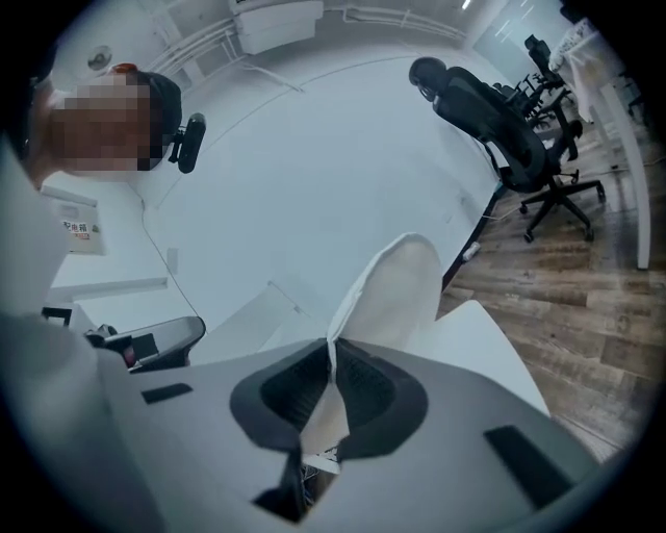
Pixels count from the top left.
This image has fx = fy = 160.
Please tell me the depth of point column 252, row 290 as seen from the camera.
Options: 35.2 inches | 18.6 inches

35.2 inches

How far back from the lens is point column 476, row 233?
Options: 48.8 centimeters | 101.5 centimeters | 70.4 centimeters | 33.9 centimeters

101.5 centimeters

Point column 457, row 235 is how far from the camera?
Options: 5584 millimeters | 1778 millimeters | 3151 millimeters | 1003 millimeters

1003 millimeters

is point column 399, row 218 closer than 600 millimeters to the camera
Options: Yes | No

No

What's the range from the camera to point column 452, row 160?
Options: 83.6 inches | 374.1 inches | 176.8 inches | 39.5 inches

39.5 inches

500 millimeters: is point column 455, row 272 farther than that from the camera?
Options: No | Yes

Yes

